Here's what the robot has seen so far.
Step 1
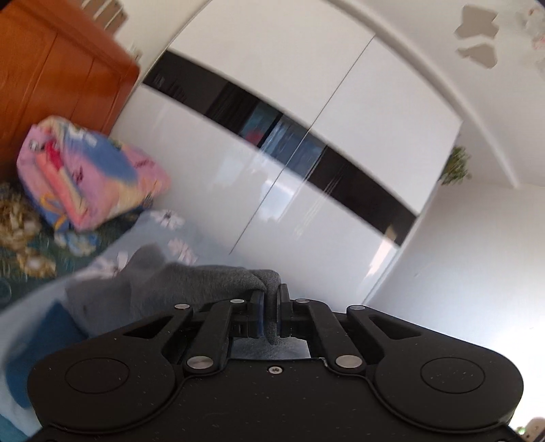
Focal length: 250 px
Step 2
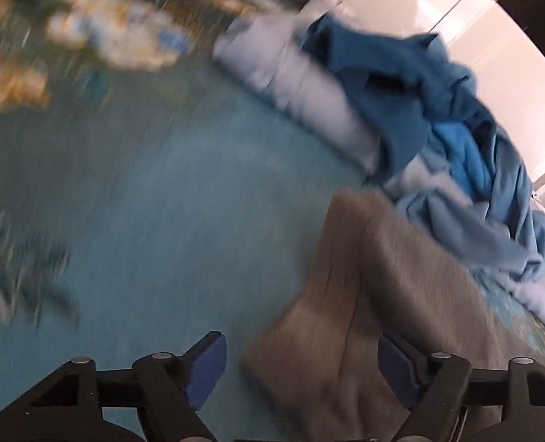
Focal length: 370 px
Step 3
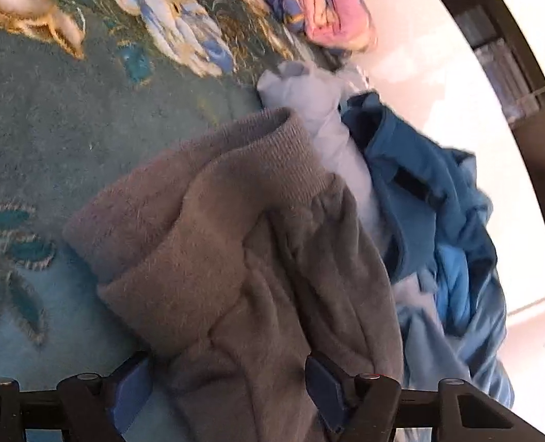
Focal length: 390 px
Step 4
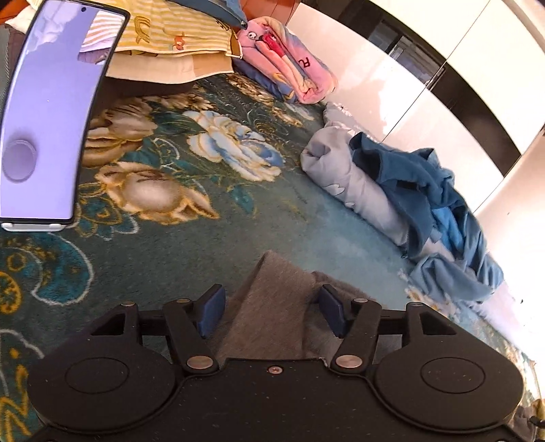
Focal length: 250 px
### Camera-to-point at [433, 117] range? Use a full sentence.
From where the picture was taken, the point at [433, 117] is about 1.42 m away.

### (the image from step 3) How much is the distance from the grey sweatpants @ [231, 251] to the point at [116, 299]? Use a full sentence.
The distance of the grey sweatpants @ [231, 251] from the point at [116, 299] is about 0.05 m.

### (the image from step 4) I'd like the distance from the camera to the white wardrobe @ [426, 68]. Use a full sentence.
Relative to the camera, the white wardrobe @ [426, 68] sits at a depth of 3.16 m.

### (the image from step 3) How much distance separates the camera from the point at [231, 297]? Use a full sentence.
The estimated depth of the point at [231, 297] from the camera is 0.14 m.

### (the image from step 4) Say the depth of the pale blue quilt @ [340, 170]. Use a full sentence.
The estimated depth of the pale blue quilt @ [340, 170] from the camera is 0.41 m.

